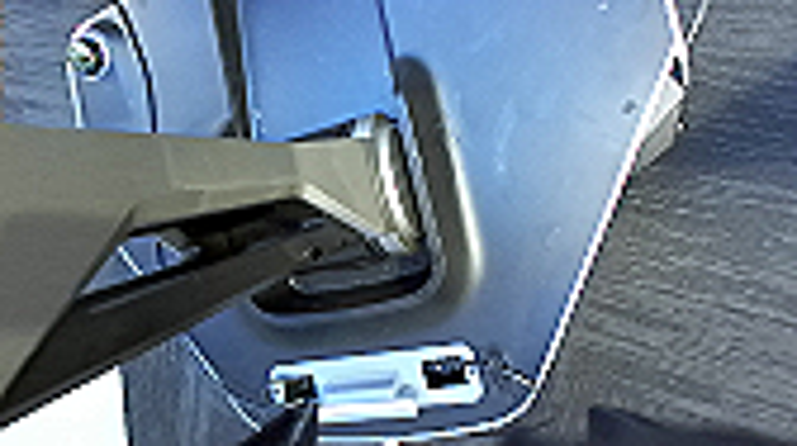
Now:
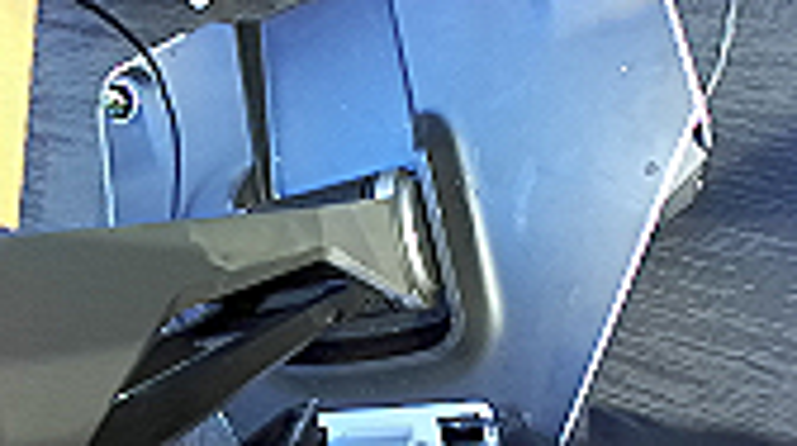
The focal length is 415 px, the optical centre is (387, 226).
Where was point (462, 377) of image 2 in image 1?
[444, 320]
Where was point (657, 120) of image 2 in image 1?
[636, 59]
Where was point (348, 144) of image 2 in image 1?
[328, 95]
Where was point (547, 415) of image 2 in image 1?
[526, 354]
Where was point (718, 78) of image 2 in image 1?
[700, 22]
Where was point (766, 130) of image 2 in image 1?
[748, 77]
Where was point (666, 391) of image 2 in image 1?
[645, 337]
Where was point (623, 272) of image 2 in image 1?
[600, 215]
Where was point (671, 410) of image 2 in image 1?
[648, 355]
